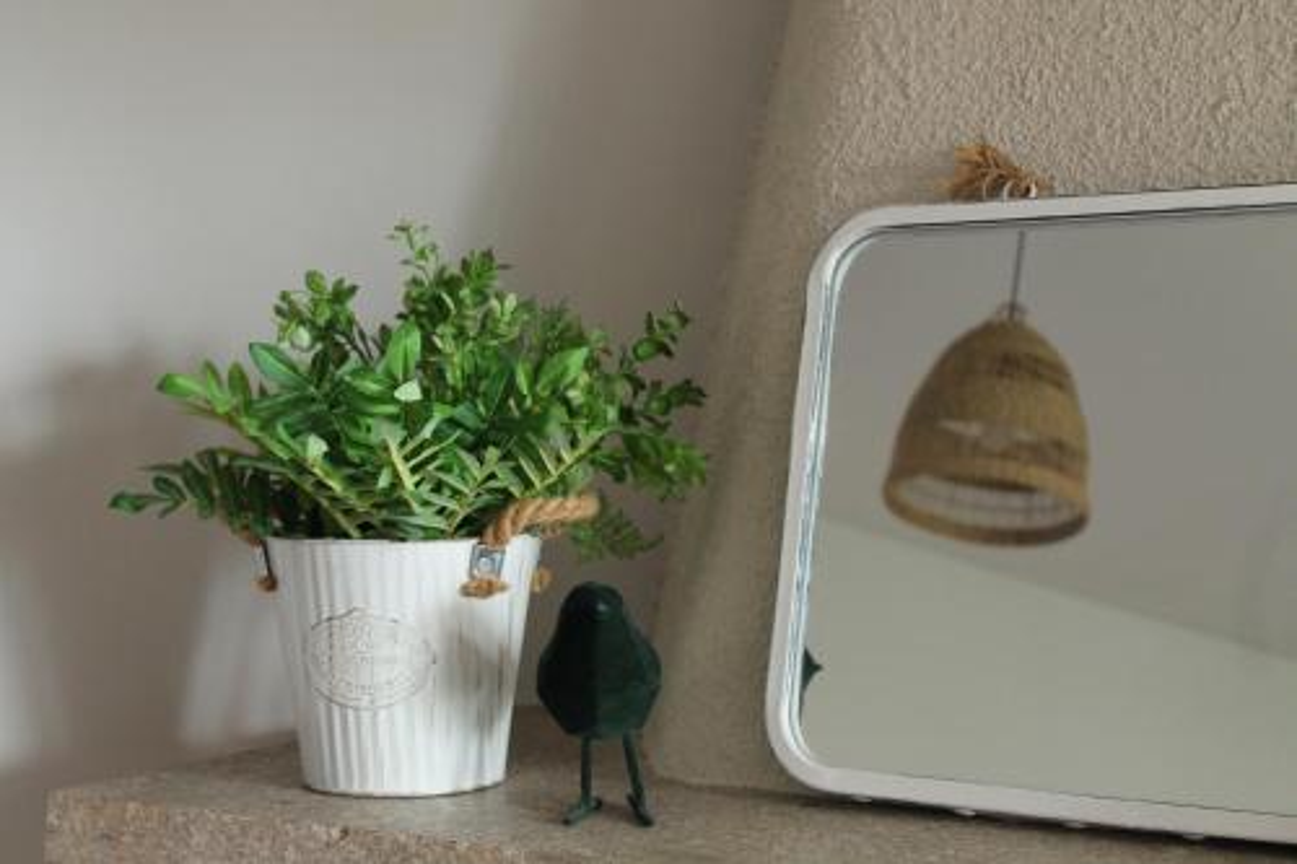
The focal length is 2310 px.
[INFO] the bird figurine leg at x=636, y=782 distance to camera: 1.21 m
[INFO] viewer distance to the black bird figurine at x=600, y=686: 1.18 m
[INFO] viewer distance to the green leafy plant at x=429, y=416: 1.22 m
